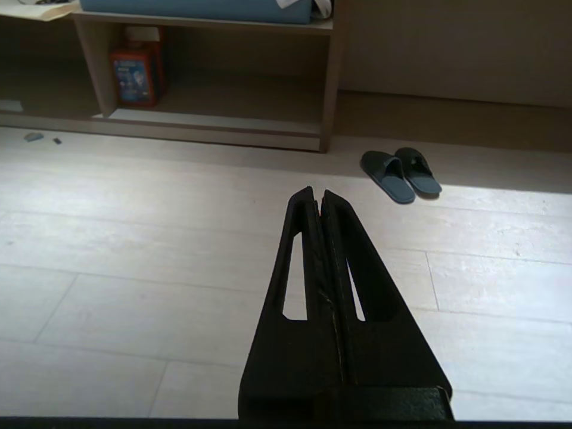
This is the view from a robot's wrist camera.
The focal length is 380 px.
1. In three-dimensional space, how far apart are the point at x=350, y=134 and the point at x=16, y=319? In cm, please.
118.9
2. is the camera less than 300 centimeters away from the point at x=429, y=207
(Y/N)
Y
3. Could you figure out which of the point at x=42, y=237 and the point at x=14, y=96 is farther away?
point at x=14, y=96
